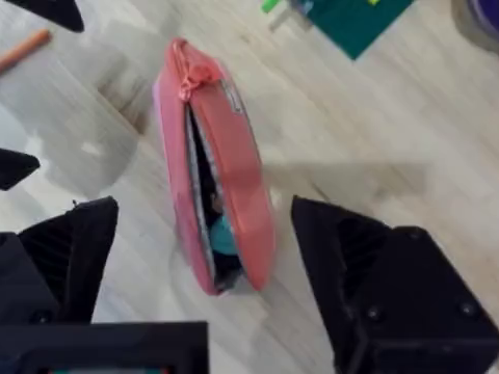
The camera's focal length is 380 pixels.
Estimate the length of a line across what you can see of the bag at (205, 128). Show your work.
True span ≈ 21.6 cm
Edges: (189, 44), (236, 279)
Span in pixels = √((236 − 189)² + (279 − 44)²) = 240 px
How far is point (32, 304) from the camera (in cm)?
11.2
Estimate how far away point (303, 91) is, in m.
0.38
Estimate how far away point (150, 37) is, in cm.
40.2
